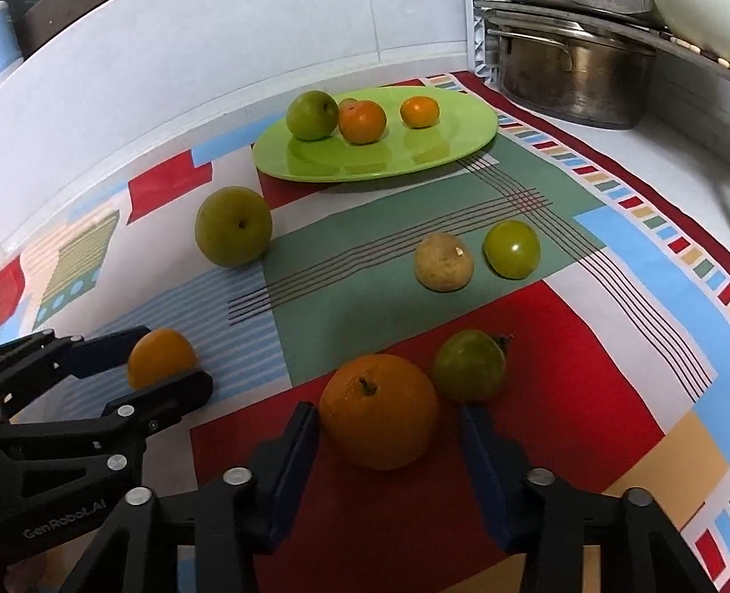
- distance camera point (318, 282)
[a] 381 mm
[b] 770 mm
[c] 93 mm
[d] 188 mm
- [d] 188 mm
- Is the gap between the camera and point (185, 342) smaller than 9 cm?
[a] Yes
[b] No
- [b] No
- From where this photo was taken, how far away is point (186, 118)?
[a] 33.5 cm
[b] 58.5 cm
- [a] 33.5 cm
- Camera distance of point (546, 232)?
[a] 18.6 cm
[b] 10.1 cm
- [a] 18.6 cm
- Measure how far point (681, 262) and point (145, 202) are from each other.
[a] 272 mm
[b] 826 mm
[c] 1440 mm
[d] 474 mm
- [d] 474 mm
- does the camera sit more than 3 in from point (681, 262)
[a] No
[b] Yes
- [b] Yes
